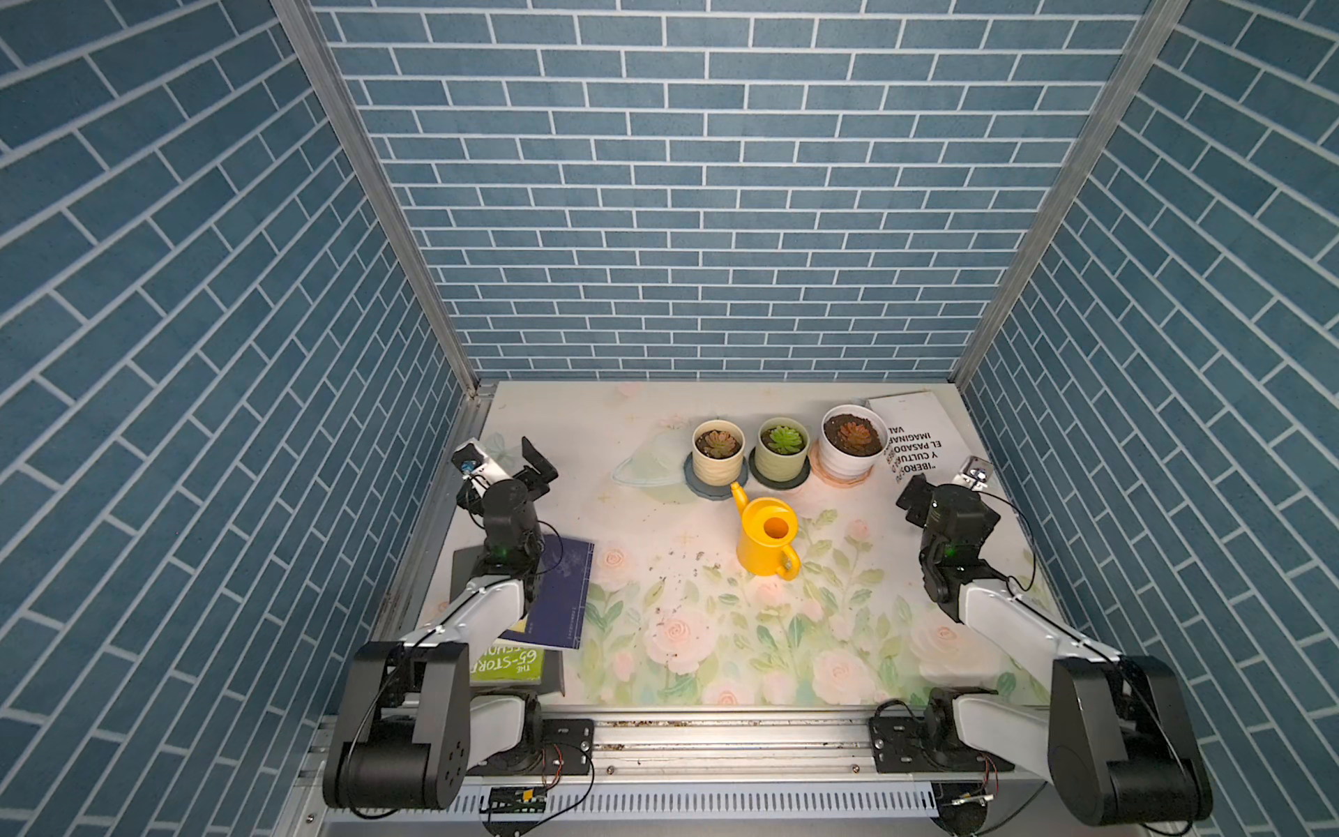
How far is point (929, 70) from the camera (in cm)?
77.8
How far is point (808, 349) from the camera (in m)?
1.20
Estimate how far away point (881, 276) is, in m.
1.05
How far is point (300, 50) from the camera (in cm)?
72.8
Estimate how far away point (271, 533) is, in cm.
68.2
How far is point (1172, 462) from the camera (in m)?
0.72
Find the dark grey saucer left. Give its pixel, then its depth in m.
(713, 492), 1.012 m
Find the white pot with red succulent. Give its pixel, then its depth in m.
(853, 440), 0.997 m
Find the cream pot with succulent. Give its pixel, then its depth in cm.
(719, 441), 101.0 cm
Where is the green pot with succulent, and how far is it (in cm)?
(782, 443), 101.3 cm
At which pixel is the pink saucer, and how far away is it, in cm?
(844, 483), 104.1 cm
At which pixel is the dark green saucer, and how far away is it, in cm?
(754, 471), 105.4 cm
